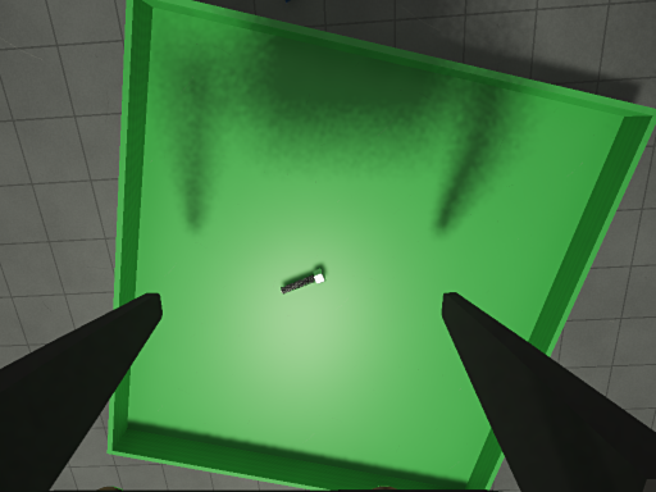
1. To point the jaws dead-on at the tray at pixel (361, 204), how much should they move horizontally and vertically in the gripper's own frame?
Right 26 millimeters, then up 31 millimeters
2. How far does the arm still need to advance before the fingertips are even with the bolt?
35 millimeters
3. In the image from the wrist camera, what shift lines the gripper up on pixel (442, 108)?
Right 59 millimeters, then up 73 millimeters
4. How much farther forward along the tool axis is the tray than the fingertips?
39 millimeters
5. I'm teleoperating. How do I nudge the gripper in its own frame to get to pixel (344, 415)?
Right 19 millimeters, then down 88 millimeters, then forward 40 millimeters
